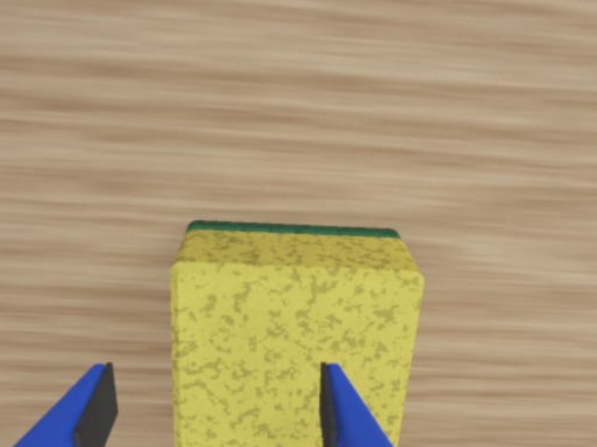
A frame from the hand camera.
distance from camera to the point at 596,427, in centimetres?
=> approx. 17.9 centimetres
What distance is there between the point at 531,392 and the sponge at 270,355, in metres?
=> approx. 0.092 metres
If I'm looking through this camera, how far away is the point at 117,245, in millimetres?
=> approx. 151 millimetres
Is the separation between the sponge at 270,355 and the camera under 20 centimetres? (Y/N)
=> Y
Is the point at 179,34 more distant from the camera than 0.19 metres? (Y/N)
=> N
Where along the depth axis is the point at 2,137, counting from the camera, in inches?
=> approx. 5.5 inches
